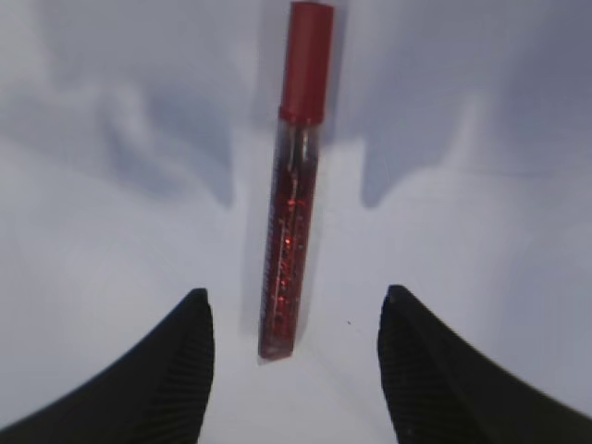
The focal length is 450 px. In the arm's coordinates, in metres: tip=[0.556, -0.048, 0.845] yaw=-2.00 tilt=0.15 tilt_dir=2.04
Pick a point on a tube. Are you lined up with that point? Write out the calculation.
Tube: pixel (291, 213)
Going straight down, the gripper lands at: (302, 225)
Gap right in the image ≈ -0.003 m
Gap up in the image ≈ 0.004 m
Image right, in the arm's axes = (cos(yaw), sin(yaw)) = (cos(-2.00), sin(-2.00)) = (-0.416, -0.909)
Image up, in the arm's axes = (-sin(yaw), cos(yaw)) = (0.909, -0.416)
Move = gap right × image right + gap up × image up = -0.003 × (-0.416, -0.909) + 0.004 × (0.909, -0.416) = (0.005, 0.001) m
New position = tip + move = (0.556, -0.048) + (0.005, 0.001) = (0.561, -0.047) m
Distance to move = √(0.005² + 0.001²) = 0.005 m
Lined up (within 0.02 m)? 0.005 < 0.02, so yes
